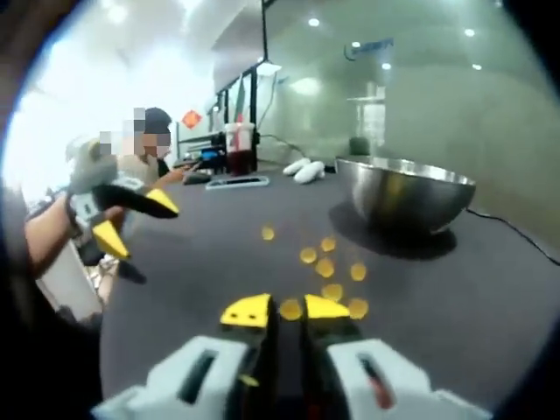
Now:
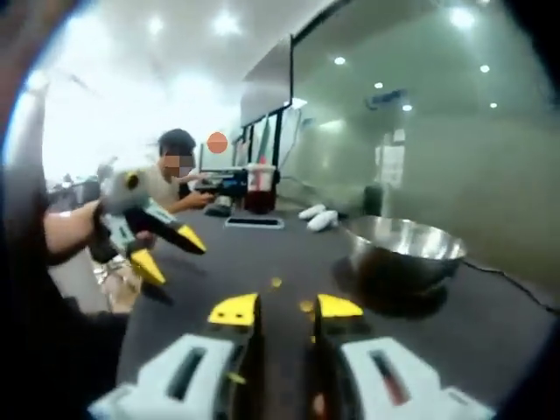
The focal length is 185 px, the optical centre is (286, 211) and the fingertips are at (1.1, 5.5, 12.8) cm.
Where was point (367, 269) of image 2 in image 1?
[371, 201]
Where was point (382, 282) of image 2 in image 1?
[390, 217]
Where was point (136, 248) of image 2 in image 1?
[99, 222]
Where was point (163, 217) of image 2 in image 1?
[132, 185]
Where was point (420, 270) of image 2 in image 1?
[434, 197]
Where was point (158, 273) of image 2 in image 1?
[121, 245]
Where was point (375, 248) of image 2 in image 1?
[380, 171]
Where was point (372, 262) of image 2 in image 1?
[378, 190]
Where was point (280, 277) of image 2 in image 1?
[271, 228]
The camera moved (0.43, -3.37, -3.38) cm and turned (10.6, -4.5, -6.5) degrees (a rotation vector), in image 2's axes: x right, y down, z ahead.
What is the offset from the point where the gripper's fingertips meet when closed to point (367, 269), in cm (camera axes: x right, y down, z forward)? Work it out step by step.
In image 1: (371, 201)
Lens distortion: small
Corrected for the turn = (371, 201) rotated by (-10.6, 4.5, 6.5) degrees = (389, 247)
Disparity in x = 389 − 367 = 22 px
Pixels from centre = 389 − 286 = 103 px
Depth = (focal length × move right − pixels from centre × move ahead) ÷ disparity = (185 × 0.43 − 103 × (-3.38)) ÷ 22 = (79.55 − (-348.14)) ÷ 22 = 427.69 ÷ 22 = 19.4 cm
Right of the camera ≈ 9.4 cm
Down from the camera ≈ 6.7 cm
Offset = (right, down, depth) − fingertips = (9.4, 6.7, 19.4) − (1.1, 5.5, 12.8) = (8.3, 1.2, 6.6) cm
Between the fingers? no
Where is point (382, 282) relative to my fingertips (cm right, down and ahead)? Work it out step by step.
In image 1: (390, 217)
Lens distortion: too large to triangulate
Depth by eye ≈ 18.2 cm
Right of the camera ≈ 11.1 cm
Down from the camera ≈ 8.1 cm
Offset = (right, down, depth) − fingertips = (11.1, 8.1, 18.2) − (1.1, 5.5, 12.8) = (10.0, 2.6, 5.4) cm
Between the fingers? no
